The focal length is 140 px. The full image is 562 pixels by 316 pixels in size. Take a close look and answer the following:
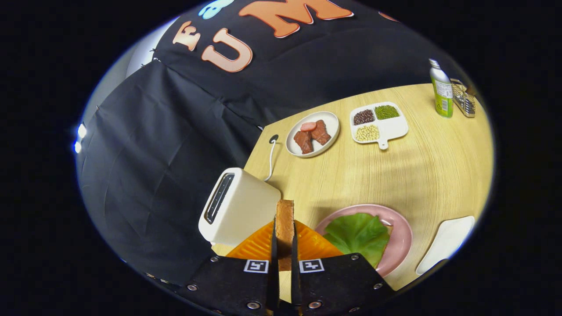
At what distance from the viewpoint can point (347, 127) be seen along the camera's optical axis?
15.25 inches

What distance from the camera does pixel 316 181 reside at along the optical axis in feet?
1.188

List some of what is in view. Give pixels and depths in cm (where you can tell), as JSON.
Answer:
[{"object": "crinkled green lettuce leaf", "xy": [358, 235], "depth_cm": 19.6}, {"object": "cream toaster", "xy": [237, 206], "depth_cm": 28.1}, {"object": "plain white tray", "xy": [448, 241]}, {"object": "round pink plate", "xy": [401, 237]}, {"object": "ribbed orange mat", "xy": [263, 243], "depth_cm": 9.4}, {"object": "wire rack", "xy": [464, 98]}]

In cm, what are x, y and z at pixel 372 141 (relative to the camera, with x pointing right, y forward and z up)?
(20.9, 29.5, 5.9)

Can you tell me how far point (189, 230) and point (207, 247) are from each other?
194mm

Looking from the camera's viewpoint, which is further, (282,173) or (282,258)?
(282,173)

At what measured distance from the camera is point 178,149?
720 mm

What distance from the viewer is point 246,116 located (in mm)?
962

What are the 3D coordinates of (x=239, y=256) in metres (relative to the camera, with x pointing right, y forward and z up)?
(-0.031, 0.074, -0.071)

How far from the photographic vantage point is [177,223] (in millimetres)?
636

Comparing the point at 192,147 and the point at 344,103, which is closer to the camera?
the point at 344,103

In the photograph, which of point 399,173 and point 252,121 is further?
point 252,121

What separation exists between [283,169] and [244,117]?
70.9 cm

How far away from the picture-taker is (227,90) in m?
0.783

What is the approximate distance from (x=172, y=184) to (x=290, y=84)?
3.074ft

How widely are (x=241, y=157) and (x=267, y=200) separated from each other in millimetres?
747

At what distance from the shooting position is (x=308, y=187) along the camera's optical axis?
0.368 meters

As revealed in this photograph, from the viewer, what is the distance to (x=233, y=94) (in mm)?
816
